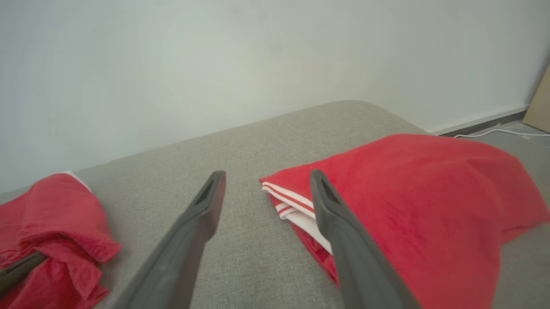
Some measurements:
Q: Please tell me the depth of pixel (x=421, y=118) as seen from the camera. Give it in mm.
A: Approximately 674 mm
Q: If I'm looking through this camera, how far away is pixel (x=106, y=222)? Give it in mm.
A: Approximately 229 mm
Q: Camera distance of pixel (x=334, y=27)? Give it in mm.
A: Approximately 492 mm
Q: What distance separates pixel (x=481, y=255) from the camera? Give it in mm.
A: Approximately 136 mm
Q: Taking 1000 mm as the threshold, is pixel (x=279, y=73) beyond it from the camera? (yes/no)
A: No
